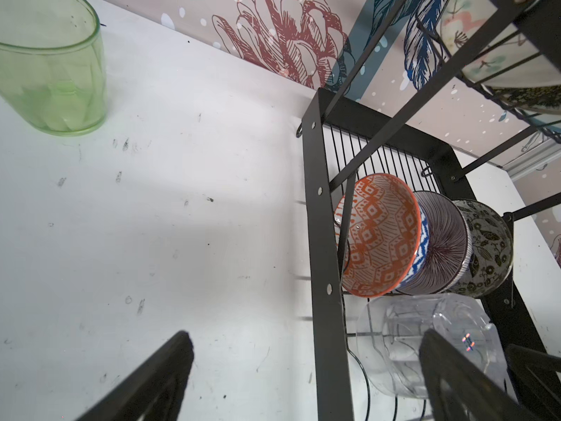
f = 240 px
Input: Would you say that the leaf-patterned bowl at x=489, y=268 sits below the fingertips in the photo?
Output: No
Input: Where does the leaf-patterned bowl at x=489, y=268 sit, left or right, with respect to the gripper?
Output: Right
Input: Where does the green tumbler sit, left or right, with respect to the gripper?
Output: Left
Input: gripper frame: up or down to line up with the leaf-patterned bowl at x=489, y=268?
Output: Down
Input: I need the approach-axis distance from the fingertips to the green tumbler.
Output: Around 135 mm
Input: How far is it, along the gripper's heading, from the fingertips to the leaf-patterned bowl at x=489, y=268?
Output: Around 166 mm
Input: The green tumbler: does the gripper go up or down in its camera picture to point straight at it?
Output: Up
